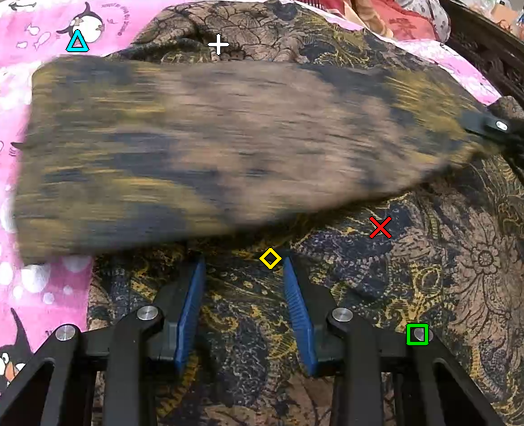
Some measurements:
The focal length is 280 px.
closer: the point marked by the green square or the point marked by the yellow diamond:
point marked by the green square
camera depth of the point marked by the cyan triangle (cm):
16.2
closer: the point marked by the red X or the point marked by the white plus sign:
point marked by the red X
